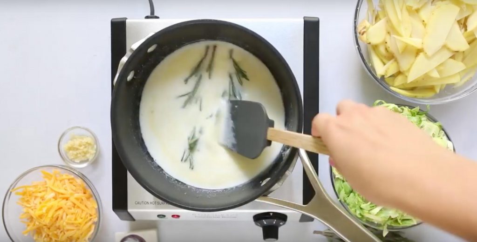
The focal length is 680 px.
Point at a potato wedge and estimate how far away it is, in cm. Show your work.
Position in the image: (433, 81)
Endpoints: (396, 86), (459, 77)
Size in pixels = sqrt((459 - 396)^2 + (86 - 77)^2) = 64 px
True size ≈ 7.8 cm
Distance from the camera = focal length * true size / size in pixels = 680 * 7.8 / 64 = 82.9 cm
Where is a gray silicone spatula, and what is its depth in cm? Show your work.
Position in the image: (262, 131)
Endpoints: (232, 123), (328, 151)
Size in pixels = sqrt((328 - 232)^2 + (151 - 123)^2) = 100 px
True size ≈ 10.8 cm
Distance from the camera = focal length * true size / size in pixels = 680 * 10.8 / 100 = 73.4 cm
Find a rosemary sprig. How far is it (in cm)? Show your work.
Position in the image: (191, 148)
Endpoints: (189, 168), (195, 127)
Size in pixels = sqrt((195 - 189)^2 + (168 - 127)^2) = 41 px
True size ≈ 4.9 cm
Distance from the camera = focal length * true size / size in pixels = 680 * 4.9 / 41 = 81.3 cm
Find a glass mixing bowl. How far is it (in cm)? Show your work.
Position in the image: (375, 224)
Endpoints: (359, 220), (436, 119)
Size in pixels = sqrt((436 - 359)^2 + (220 - 119)^2) = 127 px
True size ≈ 15.6 cm
Distance from the camera = focal length * true size / size in pixels = 680 * 15.6 / 127 = 83.5 cm
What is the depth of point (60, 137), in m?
0.867
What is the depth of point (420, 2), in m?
0.809
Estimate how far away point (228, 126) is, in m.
0.782
